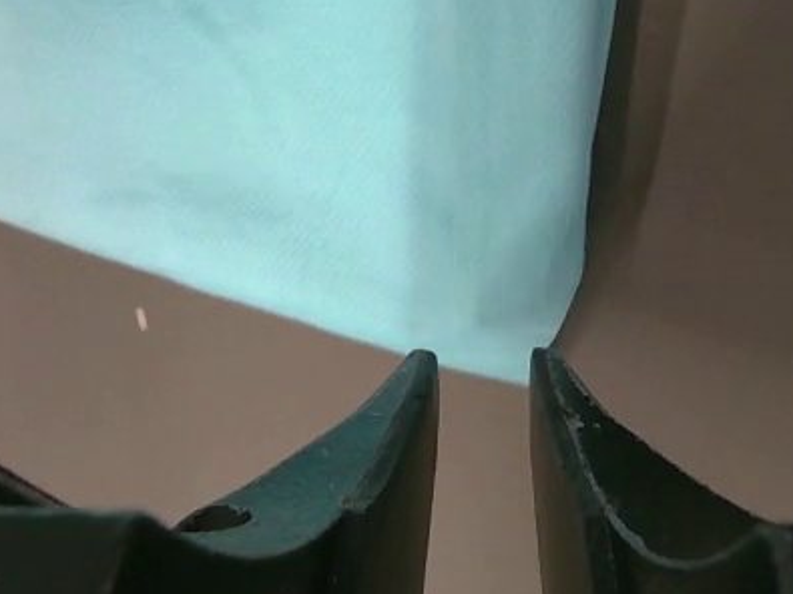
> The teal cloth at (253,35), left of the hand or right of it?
left
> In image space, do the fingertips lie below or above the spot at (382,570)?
Above
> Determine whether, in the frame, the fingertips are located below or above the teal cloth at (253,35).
Below
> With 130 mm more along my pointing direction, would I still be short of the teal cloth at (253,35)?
No
